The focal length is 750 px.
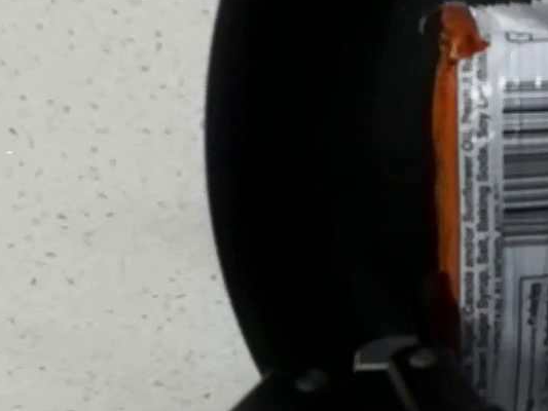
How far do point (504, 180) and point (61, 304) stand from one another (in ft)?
0.64

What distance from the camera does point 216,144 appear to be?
0.18 m

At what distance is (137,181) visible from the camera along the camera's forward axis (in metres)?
0.26

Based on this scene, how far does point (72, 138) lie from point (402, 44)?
0.12m

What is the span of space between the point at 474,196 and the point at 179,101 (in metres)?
0.13

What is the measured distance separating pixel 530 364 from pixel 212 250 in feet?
0.46

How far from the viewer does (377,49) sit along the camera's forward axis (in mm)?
219

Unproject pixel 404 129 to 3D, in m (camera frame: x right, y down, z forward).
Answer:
(0.040, -0.023, 0.225)

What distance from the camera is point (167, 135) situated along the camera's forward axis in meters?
0.26

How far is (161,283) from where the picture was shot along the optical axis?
27.3cm

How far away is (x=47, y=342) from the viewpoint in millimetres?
295

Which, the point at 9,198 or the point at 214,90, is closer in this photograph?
the point at 214,90

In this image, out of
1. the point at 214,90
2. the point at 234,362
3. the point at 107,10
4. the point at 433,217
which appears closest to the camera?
the point at 214,90

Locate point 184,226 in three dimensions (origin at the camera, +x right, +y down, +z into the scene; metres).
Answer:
(-0.030, 0.007, 0.264)

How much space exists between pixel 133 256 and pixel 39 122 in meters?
0.05

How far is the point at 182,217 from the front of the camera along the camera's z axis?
26.3 cm

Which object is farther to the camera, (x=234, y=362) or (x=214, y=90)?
(x=234, y=362)

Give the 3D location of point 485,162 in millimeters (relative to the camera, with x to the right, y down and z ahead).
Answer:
(40, -8, 138)

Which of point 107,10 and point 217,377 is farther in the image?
point 217,377

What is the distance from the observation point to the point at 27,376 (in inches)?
11.90

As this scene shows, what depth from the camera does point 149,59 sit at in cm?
24.9

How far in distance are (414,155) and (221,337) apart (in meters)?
0.10

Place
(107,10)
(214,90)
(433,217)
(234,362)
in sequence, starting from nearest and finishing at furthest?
(214,90)
(433,217)
(107,10)
(234,362)
